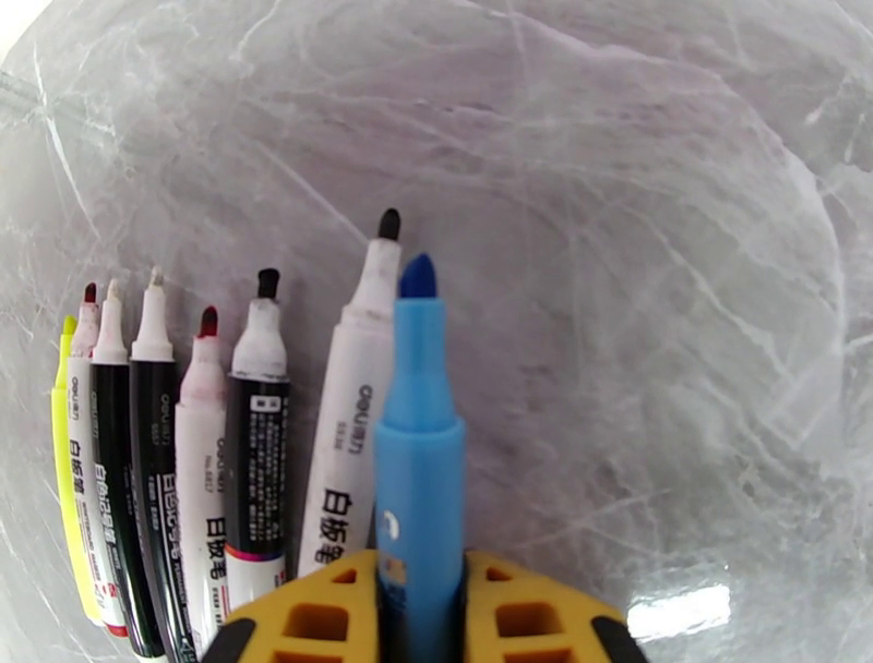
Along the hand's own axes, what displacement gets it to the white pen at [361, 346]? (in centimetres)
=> left: 1.5 centimetres, up: 4.2 centimetres, forward: 2.3 centimetres
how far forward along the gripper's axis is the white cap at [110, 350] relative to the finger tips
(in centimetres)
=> 4.3 centimetres
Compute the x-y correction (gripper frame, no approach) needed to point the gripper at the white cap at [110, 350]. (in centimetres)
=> left: 9.8 centimetres, up: 3.0 centimetres
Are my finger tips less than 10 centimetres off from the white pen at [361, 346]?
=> yep
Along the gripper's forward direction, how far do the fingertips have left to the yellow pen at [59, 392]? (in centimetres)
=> 4.0 centimetres
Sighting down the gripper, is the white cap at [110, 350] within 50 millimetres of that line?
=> nope
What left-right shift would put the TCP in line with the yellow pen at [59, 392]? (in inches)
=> left: 5.2 inches
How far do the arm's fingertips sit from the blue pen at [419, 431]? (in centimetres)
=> 4.3 centimetres
